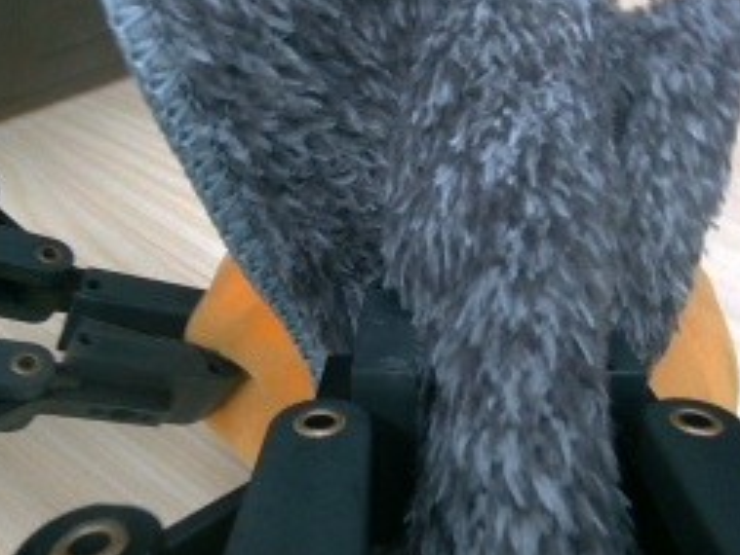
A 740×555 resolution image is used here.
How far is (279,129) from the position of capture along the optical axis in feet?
0.306

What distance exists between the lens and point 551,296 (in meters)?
0.071

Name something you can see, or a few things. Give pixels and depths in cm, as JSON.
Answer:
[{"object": "grey cloth", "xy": [454, 118], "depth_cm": 8.4}]

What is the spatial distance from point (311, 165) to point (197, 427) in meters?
0.154

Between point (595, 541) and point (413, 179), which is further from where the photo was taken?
point (413, 179)

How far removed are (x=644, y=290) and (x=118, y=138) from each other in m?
0.257

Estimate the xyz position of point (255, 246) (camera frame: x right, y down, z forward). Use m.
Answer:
(-0.017, -0.005, 0.097)

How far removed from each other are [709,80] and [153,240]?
0.216 m

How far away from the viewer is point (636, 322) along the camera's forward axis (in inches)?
3.96

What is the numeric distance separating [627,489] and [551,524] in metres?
0.016

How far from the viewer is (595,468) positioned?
65 mm

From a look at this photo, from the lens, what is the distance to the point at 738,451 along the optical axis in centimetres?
6.4

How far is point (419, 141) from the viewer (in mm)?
87

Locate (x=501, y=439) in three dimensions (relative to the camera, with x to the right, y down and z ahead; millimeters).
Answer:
(14, 17, 67)

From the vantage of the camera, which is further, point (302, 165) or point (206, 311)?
point (206, 311)

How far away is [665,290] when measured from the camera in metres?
0.102

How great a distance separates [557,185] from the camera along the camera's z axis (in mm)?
76

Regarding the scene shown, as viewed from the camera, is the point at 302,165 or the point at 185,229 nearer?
the point at 302,165
